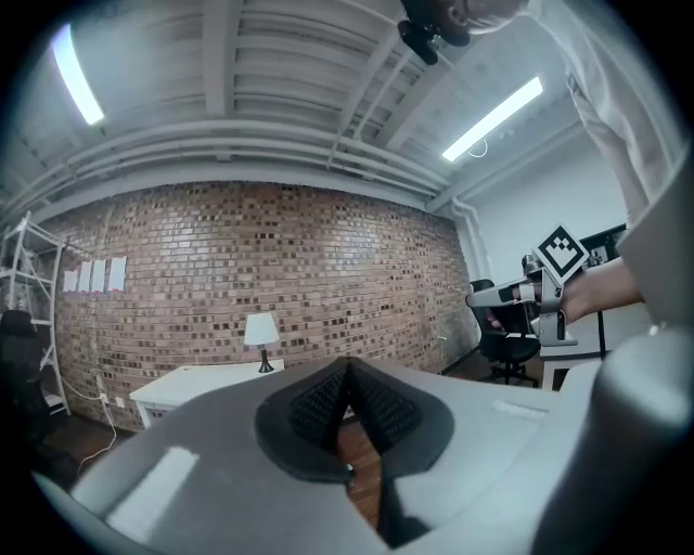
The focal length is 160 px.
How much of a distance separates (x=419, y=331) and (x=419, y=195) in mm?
2085

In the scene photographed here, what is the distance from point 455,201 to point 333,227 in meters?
1.826

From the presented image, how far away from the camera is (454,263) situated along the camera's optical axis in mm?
2379

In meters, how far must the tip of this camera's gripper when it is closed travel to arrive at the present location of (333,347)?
1.346

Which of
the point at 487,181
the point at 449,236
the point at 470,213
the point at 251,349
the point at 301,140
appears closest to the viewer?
the point at 251,349

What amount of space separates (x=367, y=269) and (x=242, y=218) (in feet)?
4.132

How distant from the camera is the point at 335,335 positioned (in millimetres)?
1361

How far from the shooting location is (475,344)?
2.239 meters

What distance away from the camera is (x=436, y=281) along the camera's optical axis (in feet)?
6.788

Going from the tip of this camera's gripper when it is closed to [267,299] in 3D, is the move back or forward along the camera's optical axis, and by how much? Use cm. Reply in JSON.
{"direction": "forward", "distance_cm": 109.3}

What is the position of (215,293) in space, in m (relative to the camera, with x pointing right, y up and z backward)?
(-0.992, -0.127, -1.047)

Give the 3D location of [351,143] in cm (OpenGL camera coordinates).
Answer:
(5.6, 124.7, -128.4)

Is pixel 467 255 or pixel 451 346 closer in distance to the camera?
pixel 451 346

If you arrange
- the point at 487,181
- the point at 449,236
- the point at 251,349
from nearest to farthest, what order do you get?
the point at 251,349
the point at 487,181
the point at 449,236

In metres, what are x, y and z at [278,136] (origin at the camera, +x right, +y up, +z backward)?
(-0.704, 1.463, -1.316)

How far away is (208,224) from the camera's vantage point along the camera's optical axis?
1.108m

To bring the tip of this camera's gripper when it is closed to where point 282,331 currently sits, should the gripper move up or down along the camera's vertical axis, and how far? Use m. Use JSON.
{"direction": "down", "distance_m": 0.375}

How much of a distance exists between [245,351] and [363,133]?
251.4 centimetres

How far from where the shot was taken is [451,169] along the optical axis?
2.086 m

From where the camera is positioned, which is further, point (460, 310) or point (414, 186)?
point (460, 310)

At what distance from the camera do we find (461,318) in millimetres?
2169

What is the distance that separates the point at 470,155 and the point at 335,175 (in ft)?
6.954

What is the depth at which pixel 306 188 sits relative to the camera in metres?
1.564

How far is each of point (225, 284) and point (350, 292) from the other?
1.063m

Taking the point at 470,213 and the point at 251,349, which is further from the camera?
the point at 470,213

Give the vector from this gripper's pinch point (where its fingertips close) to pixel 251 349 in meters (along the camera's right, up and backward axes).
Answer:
(-0.722, -0.498, -0.961)

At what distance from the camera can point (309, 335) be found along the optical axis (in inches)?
50.18
